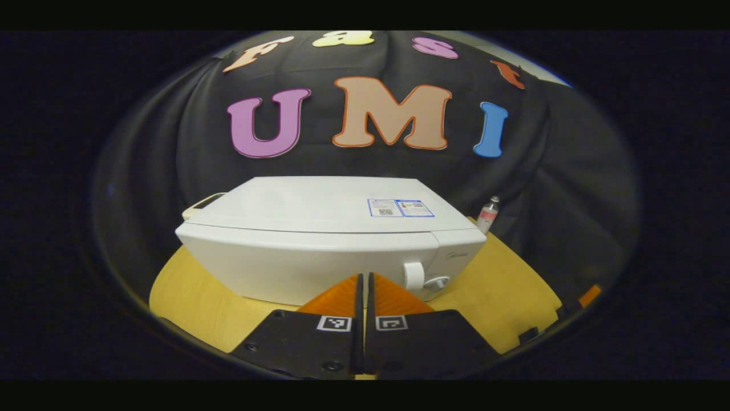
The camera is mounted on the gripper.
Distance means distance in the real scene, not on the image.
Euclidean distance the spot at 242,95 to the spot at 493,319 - 99.5 cm
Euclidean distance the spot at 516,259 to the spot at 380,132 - 63.9 cm
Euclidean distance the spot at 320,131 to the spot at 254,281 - 46.8 cm
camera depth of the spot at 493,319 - 24.3 cm
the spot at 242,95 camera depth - 39.3 cm
